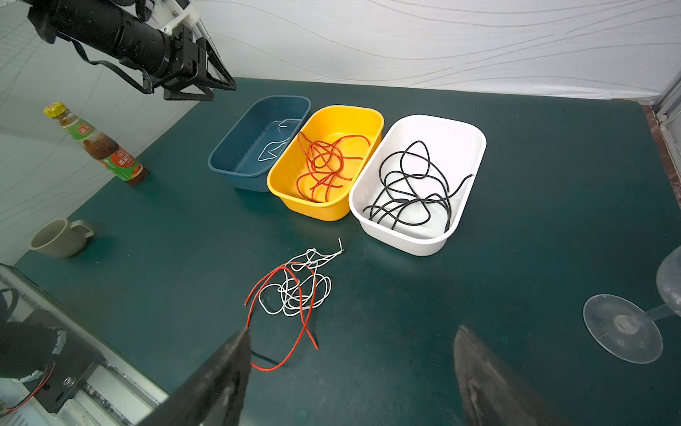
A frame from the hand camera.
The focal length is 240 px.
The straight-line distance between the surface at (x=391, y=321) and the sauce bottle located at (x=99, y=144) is 0.677 meters.
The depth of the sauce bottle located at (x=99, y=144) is 0.511 meters.
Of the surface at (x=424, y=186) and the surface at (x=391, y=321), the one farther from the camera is the surface at (x=424, y=186).
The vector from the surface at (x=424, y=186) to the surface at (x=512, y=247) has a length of 0.163 meters.
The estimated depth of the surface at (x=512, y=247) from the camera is 0.356 meters.
